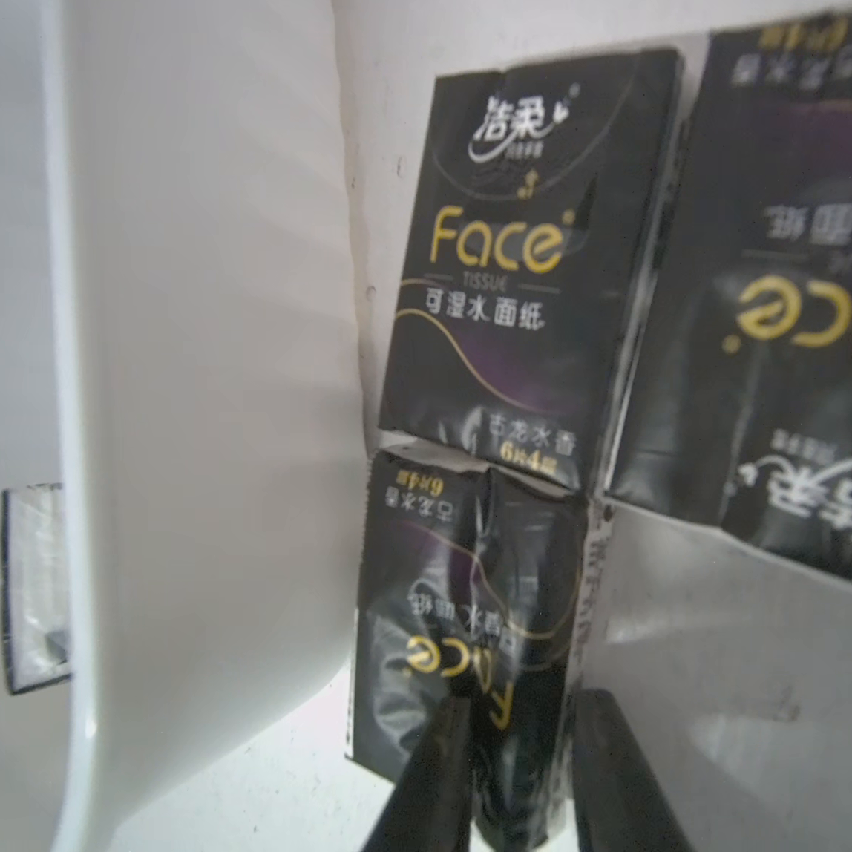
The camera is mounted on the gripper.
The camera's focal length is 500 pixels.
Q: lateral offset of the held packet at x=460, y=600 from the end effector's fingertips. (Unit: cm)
Left by 0.8 cm
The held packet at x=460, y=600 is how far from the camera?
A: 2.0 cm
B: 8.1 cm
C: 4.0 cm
B: 8.1 cm
